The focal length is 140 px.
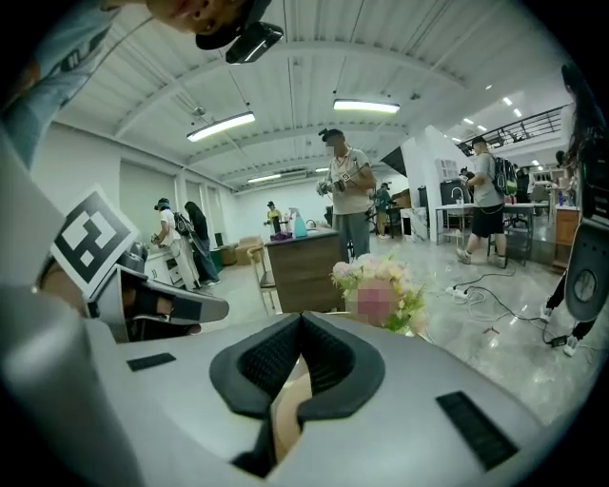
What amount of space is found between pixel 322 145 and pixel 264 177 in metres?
2.089

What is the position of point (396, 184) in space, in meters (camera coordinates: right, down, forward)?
(3.614, -2.181, 4.835)

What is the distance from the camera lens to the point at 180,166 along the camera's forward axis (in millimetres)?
2615

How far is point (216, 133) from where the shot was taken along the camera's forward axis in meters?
2.177

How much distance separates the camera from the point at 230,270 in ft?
10.128

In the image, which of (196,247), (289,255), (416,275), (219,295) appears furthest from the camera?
(196,247)

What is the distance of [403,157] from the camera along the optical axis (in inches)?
128.85

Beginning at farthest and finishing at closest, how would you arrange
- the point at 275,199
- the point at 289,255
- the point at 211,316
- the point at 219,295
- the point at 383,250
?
the point at 275,199 → the point at 383,250 → the point at 219,295 → the point at 289,255 → the point at 211,316

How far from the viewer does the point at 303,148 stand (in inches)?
141.77

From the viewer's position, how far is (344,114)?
2.294 m

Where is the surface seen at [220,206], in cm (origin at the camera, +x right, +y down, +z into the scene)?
(-281.4, -111.3, 438.9)

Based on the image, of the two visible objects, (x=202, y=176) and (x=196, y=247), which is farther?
(x=202, y=176)

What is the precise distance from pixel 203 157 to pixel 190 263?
7.896 feet

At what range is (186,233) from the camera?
204.7 cm

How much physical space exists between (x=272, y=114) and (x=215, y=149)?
60.69 inches

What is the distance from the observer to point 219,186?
4.253 m

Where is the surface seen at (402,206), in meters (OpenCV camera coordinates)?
(2.838, -0.944, 3.579)

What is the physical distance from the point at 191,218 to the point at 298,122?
273.5 cm

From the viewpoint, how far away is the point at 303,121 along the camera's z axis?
7.939ft

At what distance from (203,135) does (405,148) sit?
4780 mm

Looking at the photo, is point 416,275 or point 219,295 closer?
point 416,275

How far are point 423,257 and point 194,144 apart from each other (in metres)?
4.871

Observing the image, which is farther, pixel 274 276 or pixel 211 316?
pixel 274 276
